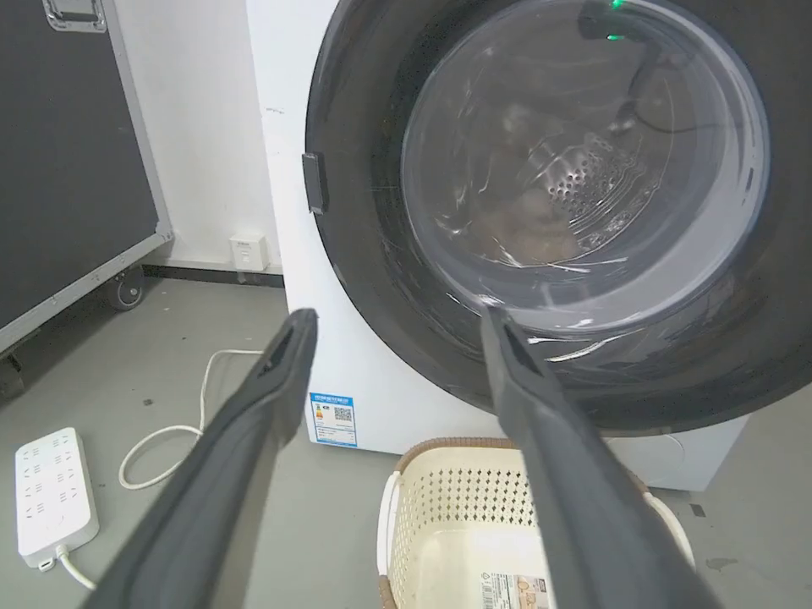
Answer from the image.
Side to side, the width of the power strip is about 110 millimetres.
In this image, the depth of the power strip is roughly 604 millimetres.
